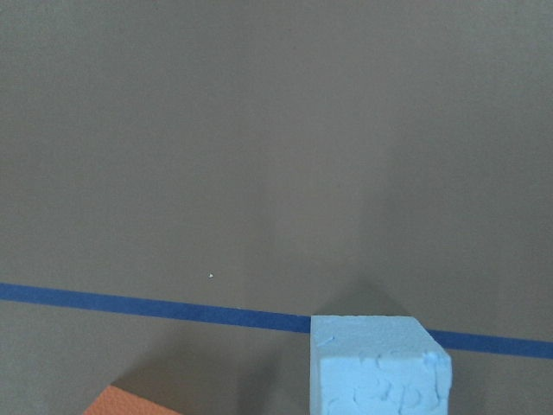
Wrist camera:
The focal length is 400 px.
Hey, which is nearer the camera, the surface at (332,399) or the surface at (241,150)?
surface at (332,399)
What's the camera depth reading for the surface at (320,57)? In mm, please. Number only.
226
In this image, is the surface at (47,354) over 300 millimeters away from the camera? Reply YES or NO.
NO.
Can you measure the surface at (47,354) to the surface at (241,150)? In mm, please. Number only.
167
